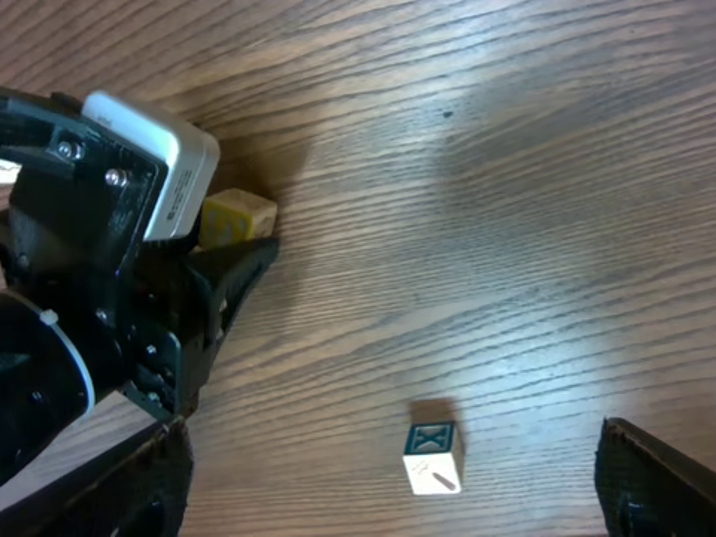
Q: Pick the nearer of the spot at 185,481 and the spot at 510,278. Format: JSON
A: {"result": "spot at 185,481"}
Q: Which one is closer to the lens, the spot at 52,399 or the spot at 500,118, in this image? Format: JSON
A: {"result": "spot at 52,399"}
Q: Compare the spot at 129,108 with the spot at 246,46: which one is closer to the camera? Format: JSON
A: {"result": "spot at 129,108"}
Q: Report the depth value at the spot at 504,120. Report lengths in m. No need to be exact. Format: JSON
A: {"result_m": 0.23}
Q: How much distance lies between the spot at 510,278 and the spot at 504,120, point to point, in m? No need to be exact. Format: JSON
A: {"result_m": 0.08}
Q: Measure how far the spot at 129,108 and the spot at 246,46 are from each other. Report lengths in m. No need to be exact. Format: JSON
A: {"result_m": 0.11}
